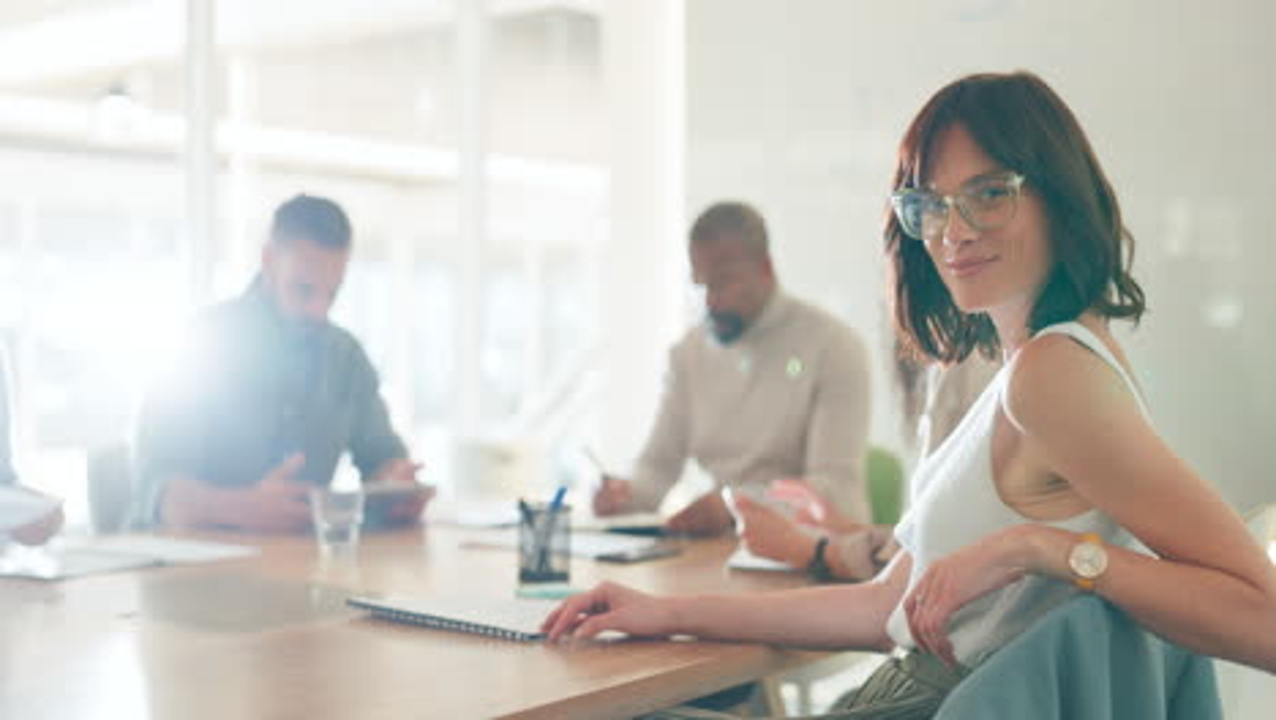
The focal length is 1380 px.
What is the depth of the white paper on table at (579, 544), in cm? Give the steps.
Edge pixels: (460, 540), (675, 549)
Actual span across the view ~ 42.5 cm
Span in pixels = sqrt((675 - 460)**2 + (549 - 540)**2) = 215 px
Distance from the camera = focal length * actual span / span in pixels = 1380 * 42.5 / 215 = 272.8 cm
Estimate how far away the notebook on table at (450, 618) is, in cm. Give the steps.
Edge pixels: (348, 604), (548, 616)
Actual span across the view ~ 27.4 cm
Span in pixels = sqrt((548 - 348)**2 + (616 - 604)**2) = 200 px
Distance from the camera = focal length * actual span / span in pixels = 1380 * 27.4 / 200 = 189.1 cm
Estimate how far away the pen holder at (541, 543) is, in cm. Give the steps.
Edge pixels: (545, 505), (544, 585)
Actual span across the view ~ 13.0 cm
Span in pixels = sqrt((545 - 544)**2 + (585 - 505)**2) = 80 px
Distance from the camera = focal length * actual span / span in pixels = 1380 * 13.0 / 80 = 224.2 cm
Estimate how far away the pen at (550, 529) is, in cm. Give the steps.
Edge pixels: (560, 485), (544, 570)
Actual span across the view ~ 14.1 cm
Span in pixels = sqrt((560 - 544)**2 + (570 - 485)**2) = 86 px
Distance from the camera = focal length * actual span / span in pixels = 1380 * 14.1 / 86 = 226.3 cm
